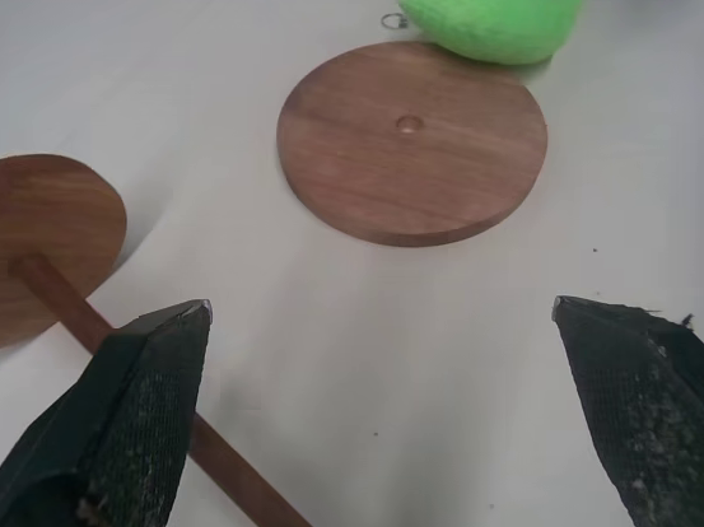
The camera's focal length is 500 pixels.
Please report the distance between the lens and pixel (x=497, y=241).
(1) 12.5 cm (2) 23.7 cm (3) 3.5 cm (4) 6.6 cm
(2) 23.7 cm
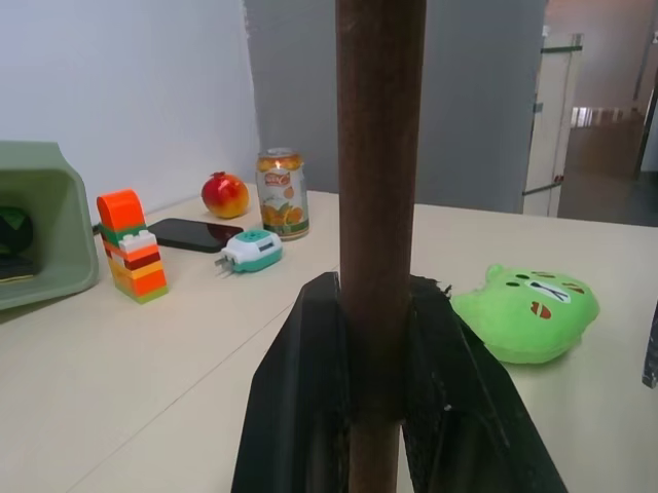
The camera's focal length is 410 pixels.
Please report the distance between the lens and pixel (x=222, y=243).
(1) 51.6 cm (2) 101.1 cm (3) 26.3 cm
(1) 51.6 cm
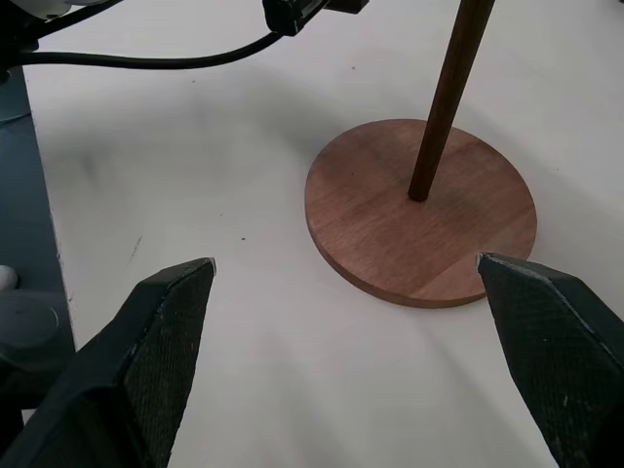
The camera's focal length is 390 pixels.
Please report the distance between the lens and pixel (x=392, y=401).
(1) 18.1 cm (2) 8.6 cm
(1) 18.1 cm
